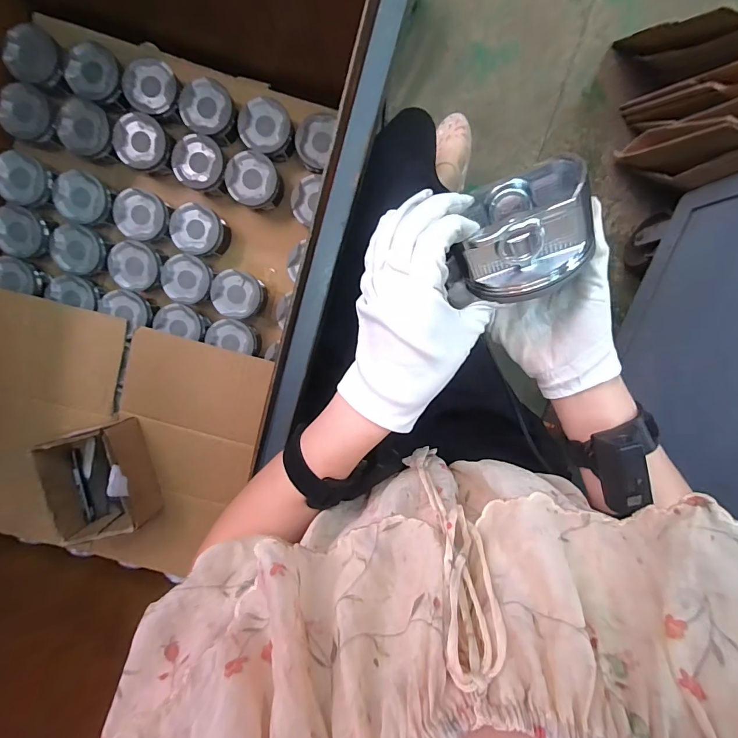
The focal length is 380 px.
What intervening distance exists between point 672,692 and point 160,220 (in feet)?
2.863

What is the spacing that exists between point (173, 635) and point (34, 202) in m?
0.837

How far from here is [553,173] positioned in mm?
264

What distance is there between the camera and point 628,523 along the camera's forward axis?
0.245 m

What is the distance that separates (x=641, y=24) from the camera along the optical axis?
95.2 centimetres

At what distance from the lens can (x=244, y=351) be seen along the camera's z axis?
741mm

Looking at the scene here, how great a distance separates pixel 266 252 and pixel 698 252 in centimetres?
84.8

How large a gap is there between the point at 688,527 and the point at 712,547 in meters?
0.013

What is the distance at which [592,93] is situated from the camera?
96.3 cm

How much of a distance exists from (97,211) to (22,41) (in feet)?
0.910

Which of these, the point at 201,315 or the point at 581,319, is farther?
the point at 201,315

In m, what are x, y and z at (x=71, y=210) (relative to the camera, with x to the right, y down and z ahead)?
(-0.552, -0.293, 0.707)

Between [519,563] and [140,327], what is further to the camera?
[140,327]

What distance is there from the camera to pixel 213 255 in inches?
29.85

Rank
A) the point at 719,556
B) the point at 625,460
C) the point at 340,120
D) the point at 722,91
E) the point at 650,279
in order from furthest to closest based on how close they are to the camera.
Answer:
the point at 650,279
the point at 722,91
the point at 340,120
the point at 625,460
the point at 719,556

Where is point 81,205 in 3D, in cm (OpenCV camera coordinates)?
(-53.7, -30.5, 71.1)

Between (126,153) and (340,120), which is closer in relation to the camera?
(340,120)

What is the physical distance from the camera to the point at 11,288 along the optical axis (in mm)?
726

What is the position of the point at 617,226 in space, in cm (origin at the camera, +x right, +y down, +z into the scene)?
(67.8, -38.8, 103.8)

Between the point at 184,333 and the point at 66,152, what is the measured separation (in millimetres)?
383

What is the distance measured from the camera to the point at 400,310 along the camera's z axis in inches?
9.75

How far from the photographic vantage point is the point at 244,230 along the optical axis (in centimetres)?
75.8

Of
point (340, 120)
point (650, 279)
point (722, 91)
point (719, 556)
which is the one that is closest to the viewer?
point (719, 556)
